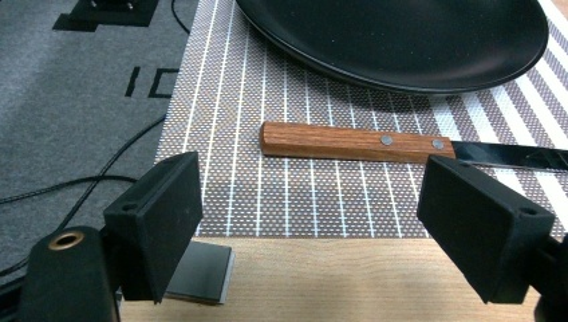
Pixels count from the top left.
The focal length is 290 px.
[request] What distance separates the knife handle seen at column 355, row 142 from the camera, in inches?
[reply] 5.6in
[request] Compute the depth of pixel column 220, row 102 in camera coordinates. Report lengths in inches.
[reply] 6.5in
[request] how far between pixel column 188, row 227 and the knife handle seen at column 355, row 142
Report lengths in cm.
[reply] 8.9cm
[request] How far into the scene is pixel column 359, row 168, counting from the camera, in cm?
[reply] 14.8cm
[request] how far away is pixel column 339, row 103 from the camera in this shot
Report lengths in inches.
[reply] 6.7in
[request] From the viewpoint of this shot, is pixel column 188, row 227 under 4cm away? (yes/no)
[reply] no
